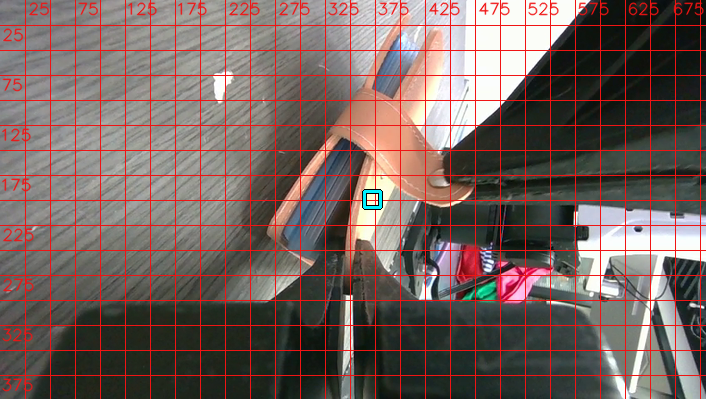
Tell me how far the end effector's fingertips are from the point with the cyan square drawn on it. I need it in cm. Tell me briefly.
About 2.2 cm from the point with the cyan square drawn on it.

